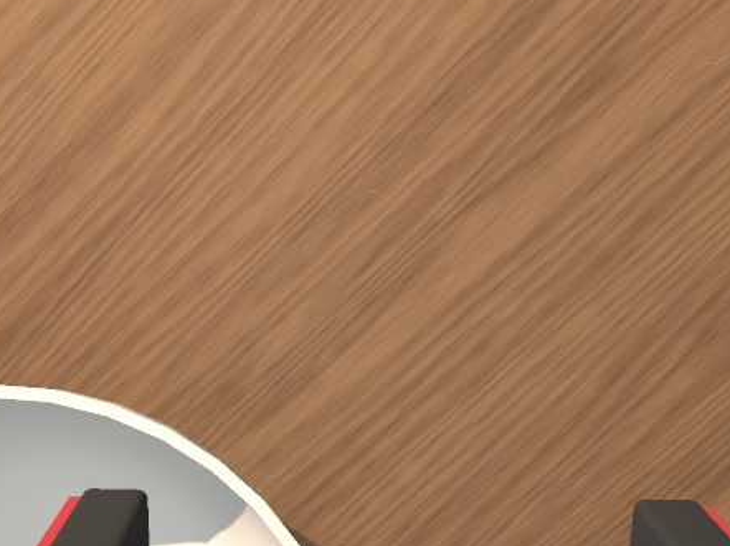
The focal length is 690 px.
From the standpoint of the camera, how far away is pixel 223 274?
0.588 ft

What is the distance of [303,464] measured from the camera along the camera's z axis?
0.192 metres

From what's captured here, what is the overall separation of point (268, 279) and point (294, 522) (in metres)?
0.070

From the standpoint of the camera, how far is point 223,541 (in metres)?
0.187

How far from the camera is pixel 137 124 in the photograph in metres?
0.170

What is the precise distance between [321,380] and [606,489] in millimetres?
85

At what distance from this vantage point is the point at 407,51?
0.169 m

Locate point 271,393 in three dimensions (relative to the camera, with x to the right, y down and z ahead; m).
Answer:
(-0.025, 0.033, 0.187)

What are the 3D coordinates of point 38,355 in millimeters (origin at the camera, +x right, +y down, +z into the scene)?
(-88, 22, 182)

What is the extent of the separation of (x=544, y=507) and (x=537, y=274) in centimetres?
6.6

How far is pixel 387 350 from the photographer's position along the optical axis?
18.6cm

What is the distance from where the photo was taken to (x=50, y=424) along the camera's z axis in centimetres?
17.2

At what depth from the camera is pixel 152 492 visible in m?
0.187

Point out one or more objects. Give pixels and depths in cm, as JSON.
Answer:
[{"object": "bowl", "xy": [0, 490], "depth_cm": 18.6}]
